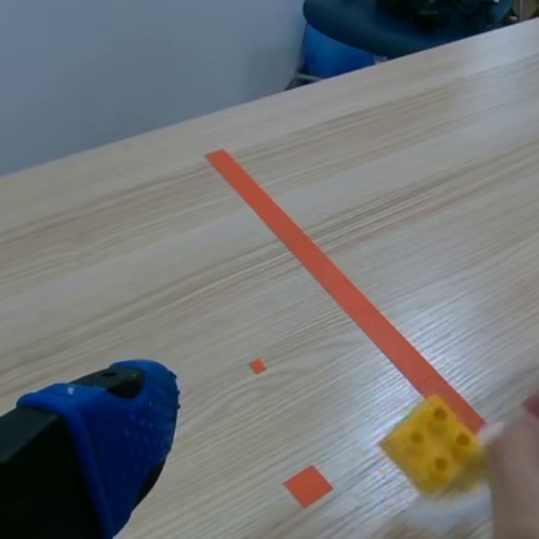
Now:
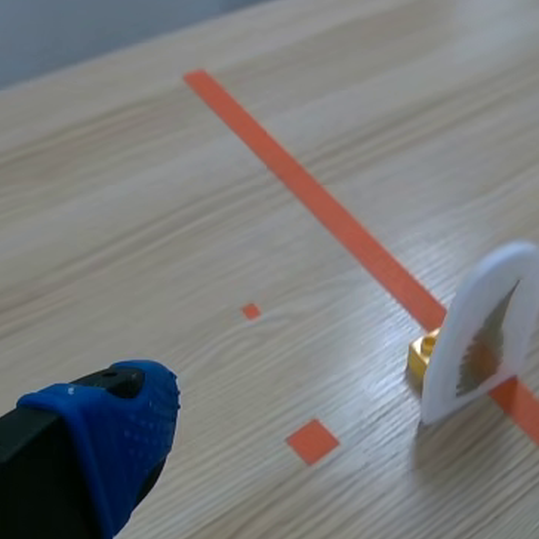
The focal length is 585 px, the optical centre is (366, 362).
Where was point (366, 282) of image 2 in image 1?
[363, 342]
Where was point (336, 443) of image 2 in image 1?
[330, 488]
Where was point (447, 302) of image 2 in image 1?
[436, 363]
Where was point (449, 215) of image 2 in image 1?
[441, 284]
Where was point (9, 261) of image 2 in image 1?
[42, 315]
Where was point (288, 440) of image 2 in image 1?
[285, 484]
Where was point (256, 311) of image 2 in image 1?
[262, 367]
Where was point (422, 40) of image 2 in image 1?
[422, 128]
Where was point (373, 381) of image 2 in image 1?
[366, 432]
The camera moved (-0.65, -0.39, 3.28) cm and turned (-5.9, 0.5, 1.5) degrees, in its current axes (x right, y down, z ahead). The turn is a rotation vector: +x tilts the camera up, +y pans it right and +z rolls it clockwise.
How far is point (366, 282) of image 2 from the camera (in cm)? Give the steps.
Match in image 1: (363, 342)
Lens distortion: small
With the camera's turn undone = (363, 342) rotated by (5.9, -0.5, -1.5) degrees = (357, 281)
Shift in x = 357 − 366 = -9 px, too small to triangulate
Depth by eye ≈ 35.0 cm
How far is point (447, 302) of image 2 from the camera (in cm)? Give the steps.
Match in image 1: (436, 363)
Lens distortion: small
With the camera's turn undone = (436, 363) rotated by (5.9, -0.5, -1.5) degrees = (430, 301)
Shift in x = 430 − 447 = -17 px
Pixels from centre = 430 − 366 = 64 px
Depth = (focal length × move right − pixels from centre × move ahead) ÷ shift = (585 × (-0.65) − 64 × 3.28) ÷ (-17) = (-380.25 − 209.92) ÷ (-17) = -590.17 ÷ (-17) = 34.7 cm
